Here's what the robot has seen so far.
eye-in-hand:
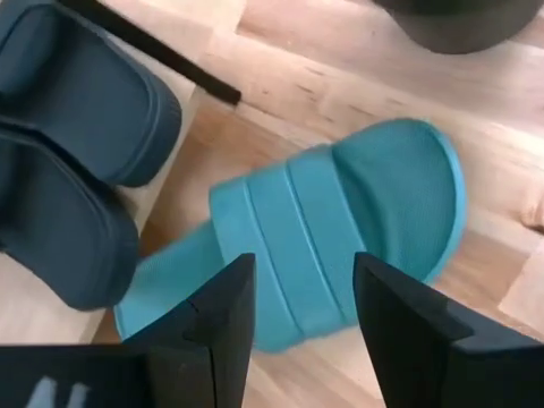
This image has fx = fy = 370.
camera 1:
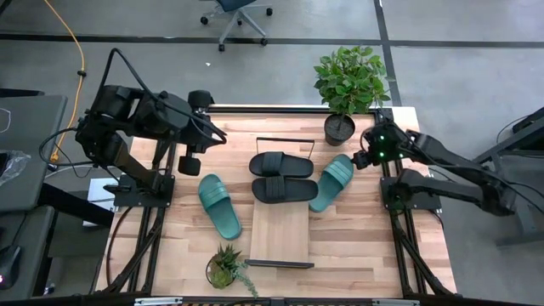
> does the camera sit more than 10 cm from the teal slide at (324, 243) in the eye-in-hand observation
yes
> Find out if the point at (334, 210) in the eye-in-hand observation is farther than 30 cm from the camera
no
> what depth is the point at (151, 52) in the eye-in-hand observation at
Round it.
20 cm
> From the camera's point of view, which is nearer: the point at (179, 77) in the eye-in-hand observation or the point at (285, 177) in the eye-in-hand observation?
the point at (285, 177) in the eye-in-hand observation
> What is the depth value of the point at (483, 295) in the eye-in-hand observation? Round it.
20 cm
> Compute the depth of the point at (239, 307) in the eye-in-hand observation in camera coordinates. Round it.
8 cm
